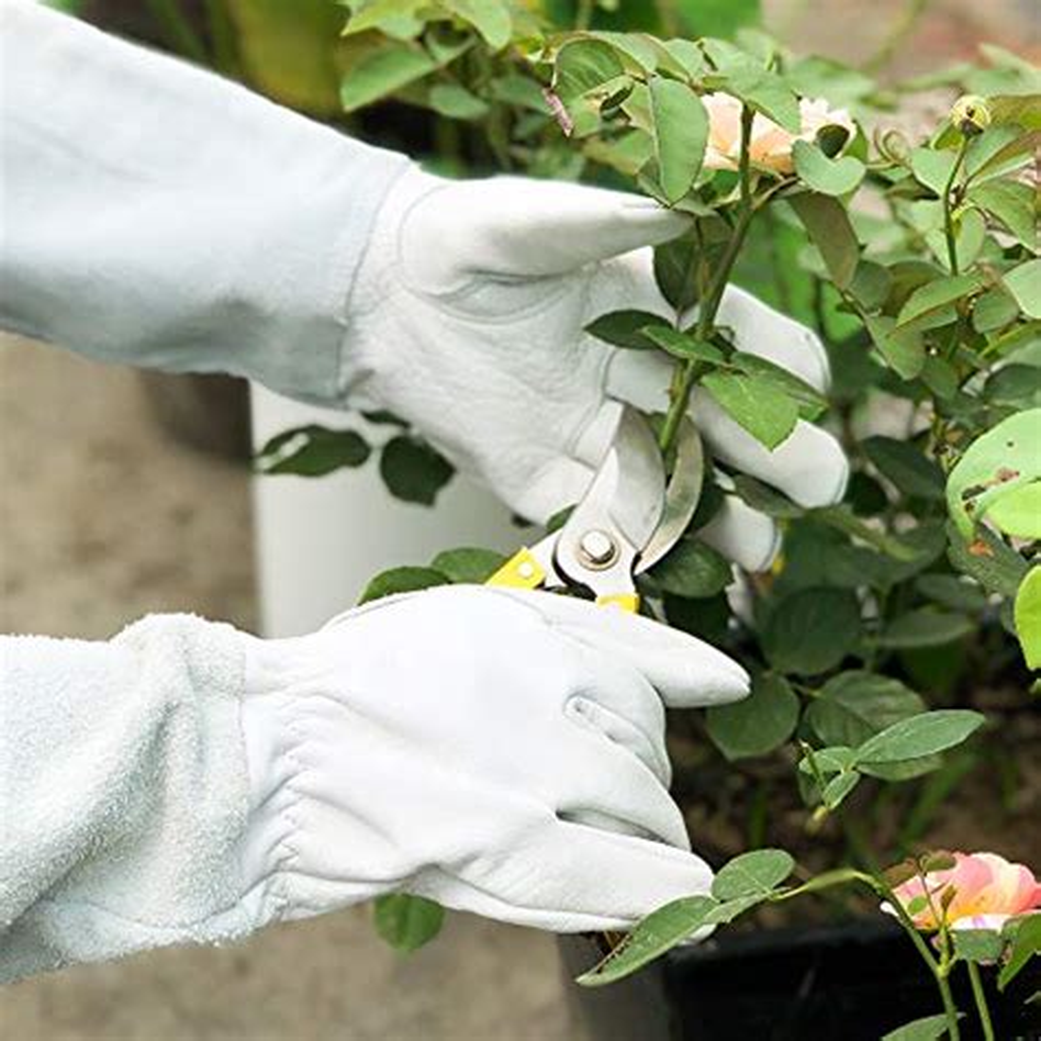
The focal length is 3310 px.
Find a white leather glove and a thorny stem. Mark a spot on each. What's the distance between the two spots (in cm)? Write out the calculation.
White leather glove: pixel (475, 758), depth ≈ 111.3 cm
Thorny stem: pixel (712, 295), depth ≈ 117.5 cm
Gap in the image plane ≈ 18.0 cm
Depth gap = 117.5 - 111.3 = 6.2 cm
Distance = √(gap in the image plane² + depth gap²) = √(18.0² + 6.2²) = 19.0 cm
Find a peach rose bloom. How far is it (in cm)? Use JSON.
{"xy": [765, 132], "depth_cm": 112.8}
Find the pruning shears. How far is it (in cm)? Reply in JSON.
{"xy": [618, 519], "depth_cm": 118.8}
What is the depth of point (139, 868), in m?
1.100
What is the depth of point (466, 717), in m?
1.112
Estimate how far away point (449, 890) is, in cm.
113.1
